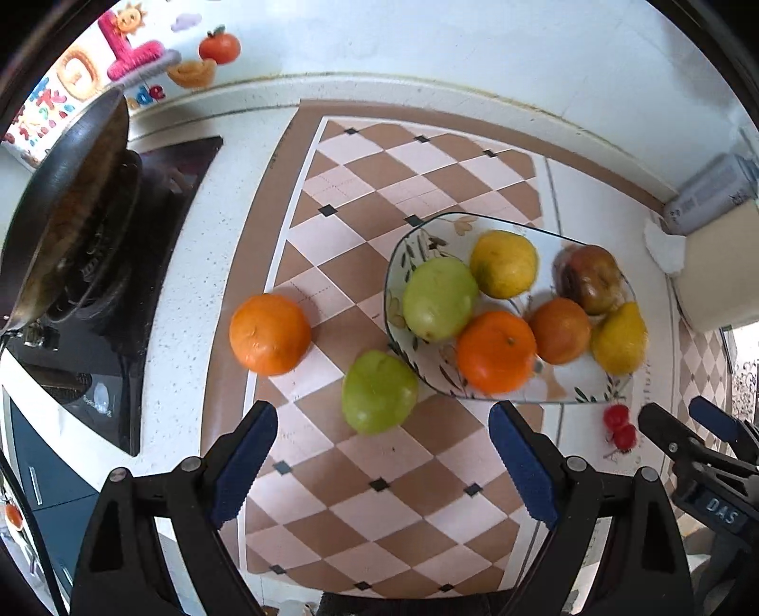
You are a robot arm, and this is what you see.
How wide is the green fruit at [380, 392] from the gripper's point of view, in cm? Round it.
5 centimetres
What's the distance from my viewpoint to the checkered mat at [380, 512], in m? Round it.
0.21 metres
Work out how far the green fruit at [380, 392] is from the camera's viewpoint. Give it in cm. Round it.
19 centimetres
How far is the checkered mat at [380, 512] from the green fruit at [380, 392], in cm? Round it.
12 centimetres
